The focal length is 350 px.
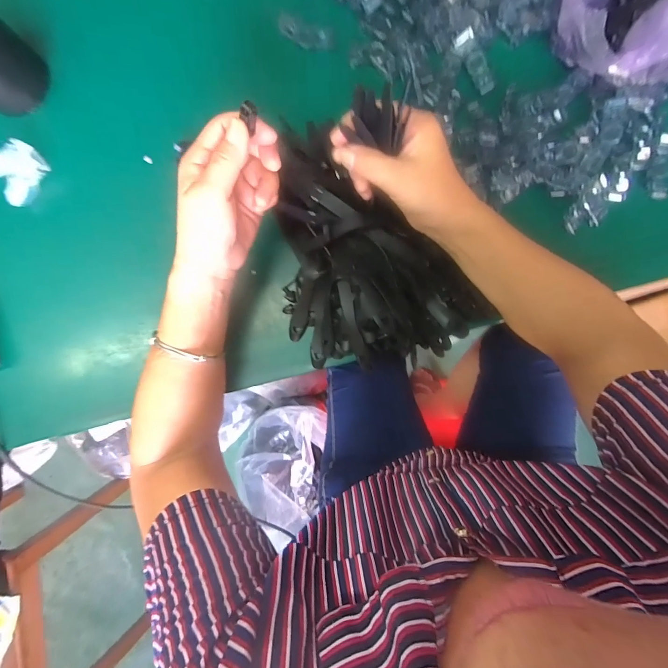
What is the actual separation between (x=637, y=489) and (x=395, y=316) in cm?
20.4

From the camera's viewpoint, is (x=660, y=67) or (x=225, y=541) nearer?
(x=225, y=541)

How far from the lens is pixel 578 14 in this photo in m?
0.330

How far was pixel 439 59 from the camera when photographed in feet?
1.191

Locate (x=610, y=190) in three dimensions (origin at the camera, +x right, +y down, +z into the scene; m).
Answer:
(0.285, -0.147, 0.356)

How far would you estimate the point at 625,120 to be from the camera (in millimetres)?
353

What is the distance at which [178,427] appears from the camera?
300 millimetres

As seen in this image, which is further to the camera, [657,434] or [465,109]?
[465,109]

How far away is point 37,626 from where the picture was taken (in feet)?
2.354

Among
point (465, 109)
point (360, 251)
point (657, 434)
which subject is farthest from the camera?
point (465, 109)

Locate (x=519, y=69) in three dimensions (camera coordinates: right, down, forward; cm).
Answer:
(19.2, -27.4, 35.8)

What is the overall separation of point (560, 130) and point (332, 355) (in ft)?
1.058

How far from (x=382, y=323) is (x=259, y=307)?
0.138 metres

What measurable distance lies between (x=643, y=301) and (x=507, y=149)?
0.853 metres

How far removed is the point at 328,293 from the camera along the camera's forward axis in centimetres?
33.6

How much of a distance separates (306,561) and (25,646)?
87.7cm

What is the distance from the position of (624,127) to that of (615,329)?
222mm

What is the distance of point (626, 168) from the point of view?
0.352 m

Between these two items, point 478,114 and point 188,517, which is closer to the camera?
point 188,517

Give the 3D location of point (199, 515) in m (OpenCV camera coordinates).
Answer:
(-0.100, 0.136, 0.257)

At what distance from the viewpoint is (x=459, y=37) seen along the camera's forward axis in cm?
35.8

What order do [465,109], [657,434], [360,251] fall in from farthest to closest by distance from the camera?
[465,109] > [360,251] > [657,434]

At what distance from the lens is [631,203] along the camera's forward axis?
362 millimetres
